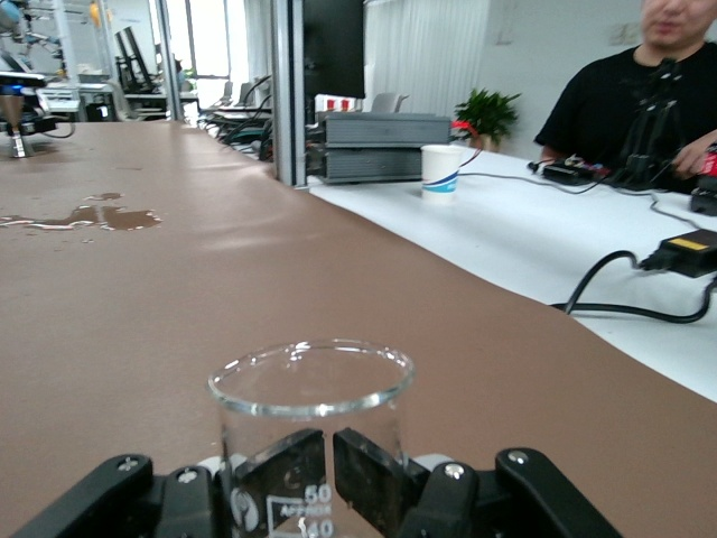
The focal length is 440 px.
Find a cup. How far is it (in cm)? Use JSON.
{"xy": [309, 409], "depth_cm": 9.5}
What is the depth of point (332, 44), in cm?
105.4
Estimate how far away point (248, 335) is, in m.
0.312
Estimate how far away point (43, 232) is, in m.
0.488
